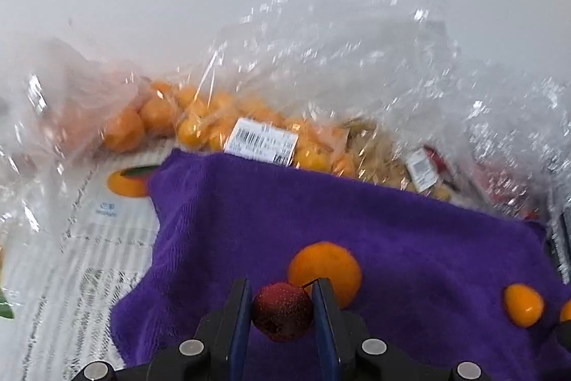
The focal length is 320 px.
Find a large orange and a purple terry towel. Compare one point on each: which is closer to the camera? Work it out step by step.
Large orange: pixel (324, 259), depth ≈ 17.4 cm
Purple terry towel: pixel (439, 266), depth ≈ 23.7 cm
Depths: 17.4 < 23.7
Answer: large orange
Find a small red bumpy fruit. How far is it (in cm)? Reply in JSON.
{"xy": [281, 308], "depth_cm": 10.9}
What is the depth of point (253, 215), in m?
0.22
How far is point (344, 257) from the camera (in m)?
0.18
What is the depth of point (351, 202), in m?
0.24
